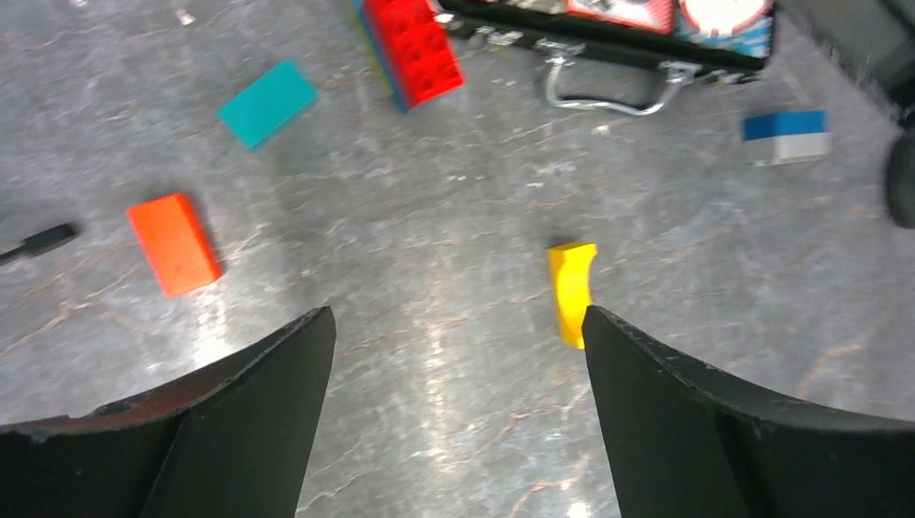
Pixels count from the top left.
If the hand keeps moving straight where it points, how far until the fingertips are level with the blue-and-white brick seen at <786, 135>? (Unit: mm) Answer: 250 mm
Relative to the gripper, how far over to the left or right is the blue-and-white brick seen at <786, 135>? (Unit: mm) Answer: 275 mm right
